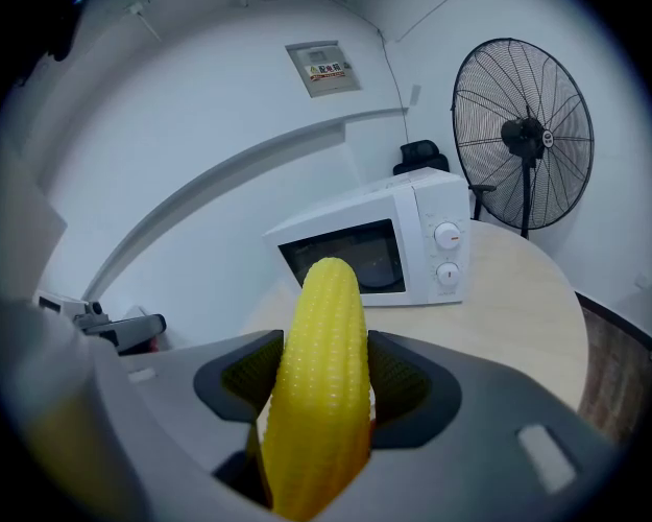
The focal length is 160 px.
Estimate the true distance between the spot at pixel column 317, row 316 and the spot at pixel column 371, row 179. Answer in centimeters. 135.4 cm.
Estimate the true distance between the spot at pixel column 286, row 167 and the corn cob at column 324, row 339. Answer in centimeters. 126.1 cm.
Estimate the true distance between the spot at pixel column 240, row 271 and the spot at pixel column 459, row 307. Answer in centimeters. 137.9 cm.
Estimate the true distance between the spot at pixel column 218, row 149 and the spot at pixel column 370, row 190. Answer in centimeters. 106.7 cm.
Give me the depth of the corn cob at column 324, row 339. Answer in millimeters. 74 mm.
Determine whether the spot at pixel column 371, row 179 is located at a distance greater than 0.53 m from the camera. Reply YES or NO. YES.
